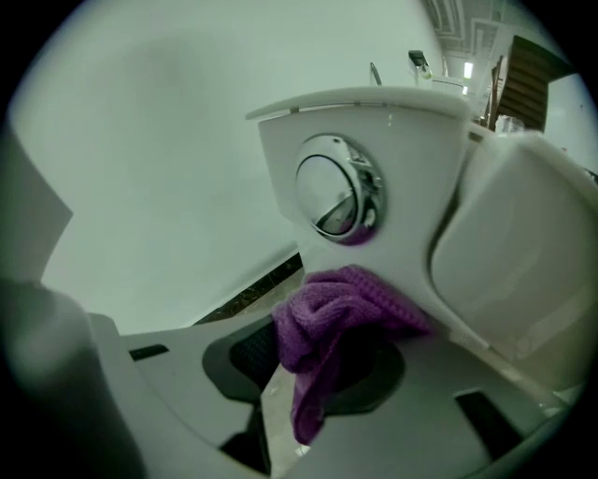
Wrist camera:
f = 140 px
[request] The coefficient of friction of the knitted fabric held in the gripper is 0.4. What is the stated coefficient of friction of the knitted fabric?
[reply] The stated coefficient of friction of the knitted fabric is 0.4.
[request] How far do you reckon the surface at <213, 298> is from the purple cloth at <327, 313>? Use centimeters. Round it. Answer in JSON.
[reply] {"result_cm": 46}
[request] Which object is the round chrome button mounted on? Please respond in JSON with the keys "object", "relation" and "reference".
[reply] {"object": "round chrome button", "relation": "on", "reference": "white toilet tank"}
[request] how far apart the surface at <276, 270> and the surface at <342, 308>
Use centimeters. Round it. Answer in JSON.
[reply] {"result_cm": 47}
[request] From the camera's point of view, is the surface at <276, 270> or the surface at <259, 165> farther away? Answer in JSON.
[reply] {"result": "surface at <276, 270>"}
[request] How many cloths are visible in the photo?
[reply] There is one cloth visible.
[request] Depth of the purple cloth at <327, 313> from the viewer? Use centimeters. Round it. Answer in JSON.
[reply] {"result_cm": 8}
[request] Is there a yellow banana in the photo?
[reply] No, there is not.
